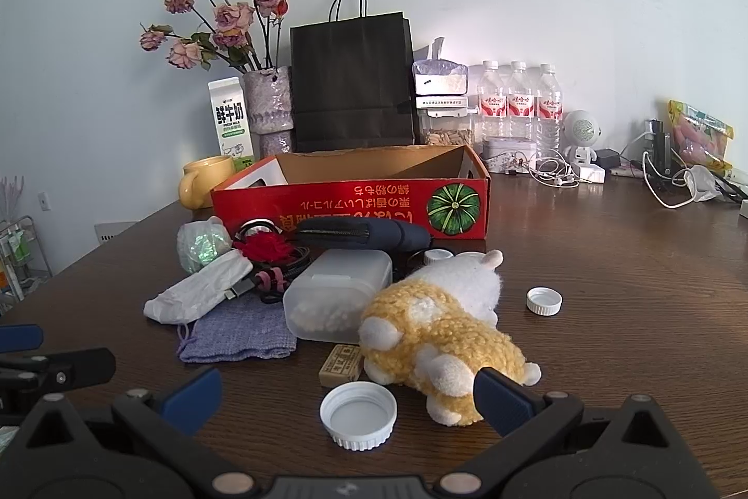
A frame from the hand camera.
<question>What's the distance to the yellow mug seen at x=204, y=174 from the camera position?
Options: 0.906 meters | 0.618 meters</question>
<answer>0.618 meters</answer>
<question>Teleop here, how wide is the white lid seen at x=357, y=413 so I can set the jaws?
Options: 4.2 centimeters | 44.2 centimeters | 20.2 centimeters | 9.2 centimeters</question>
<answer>4.2 centimeters</answer>
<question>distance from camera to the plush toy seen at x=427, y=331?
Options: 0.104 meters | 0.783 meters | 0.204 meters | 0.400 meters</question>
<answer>0.204 meters</answer>
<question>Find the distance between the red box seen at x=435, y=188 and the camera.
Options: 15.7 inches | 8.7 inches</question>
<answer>15.7 inches</answer>
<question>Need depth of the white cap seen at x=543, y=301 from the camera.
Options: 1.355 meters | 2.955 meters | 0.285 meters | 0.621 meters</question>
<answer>0.285 meters</answer>
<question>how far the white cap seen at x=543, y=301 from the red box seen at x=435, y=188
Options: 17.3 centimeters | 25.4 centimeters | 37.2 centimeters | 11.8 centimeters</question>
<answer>17.3 centimeters</answer>
